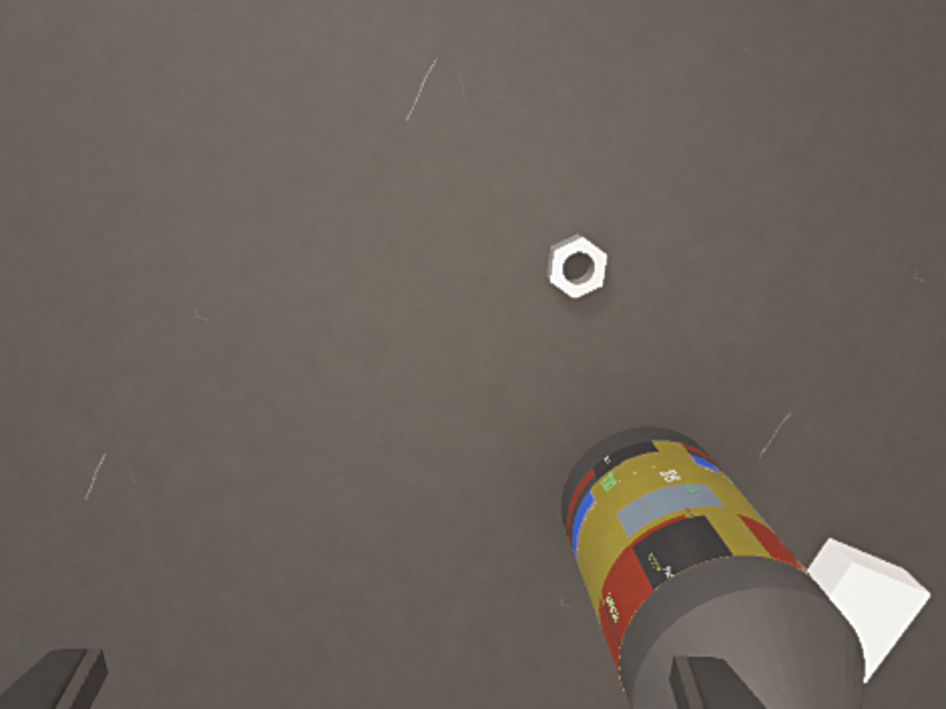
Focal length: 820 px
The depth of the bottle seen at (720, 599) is 22 centimetres.
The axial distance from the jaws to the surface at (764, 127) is 21 centimetres.
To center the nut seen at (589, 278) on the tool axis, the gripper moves 6 centimetres to the right and 1 centimetre up.
